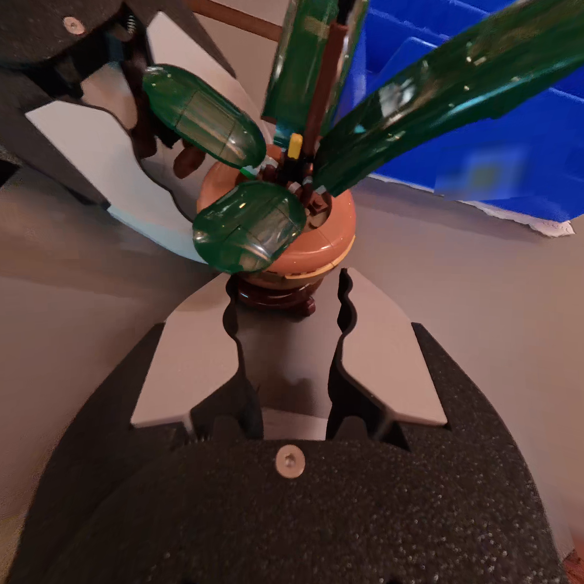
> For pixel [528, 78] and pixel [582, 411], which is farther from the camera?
pixel [582, 411]
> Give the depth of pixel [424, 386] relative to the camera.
roughly 6.8 centimeters
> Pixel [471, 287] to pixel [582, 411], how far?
roughly 11.9 centimeters
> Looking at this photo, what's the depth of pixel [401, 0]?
roughly 26.8 centimeters
